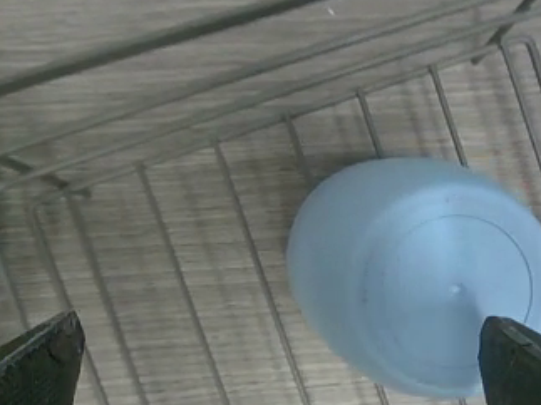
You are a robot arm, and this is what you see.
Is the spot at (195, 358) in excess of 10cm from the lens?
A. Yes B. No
A
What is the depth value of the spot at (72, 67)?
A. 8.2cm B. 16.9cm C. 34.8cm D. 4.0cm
B
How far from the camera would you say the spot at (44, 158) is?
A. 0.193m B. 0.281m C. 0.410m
B
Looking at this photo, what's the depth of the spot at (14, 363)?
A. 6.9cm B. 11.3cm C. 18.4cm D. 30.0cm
B
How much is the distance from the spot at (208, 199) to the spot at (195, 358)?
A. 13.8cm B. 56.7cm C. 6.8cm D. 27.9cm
C
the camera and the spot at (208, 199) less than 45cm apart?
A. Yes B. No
A
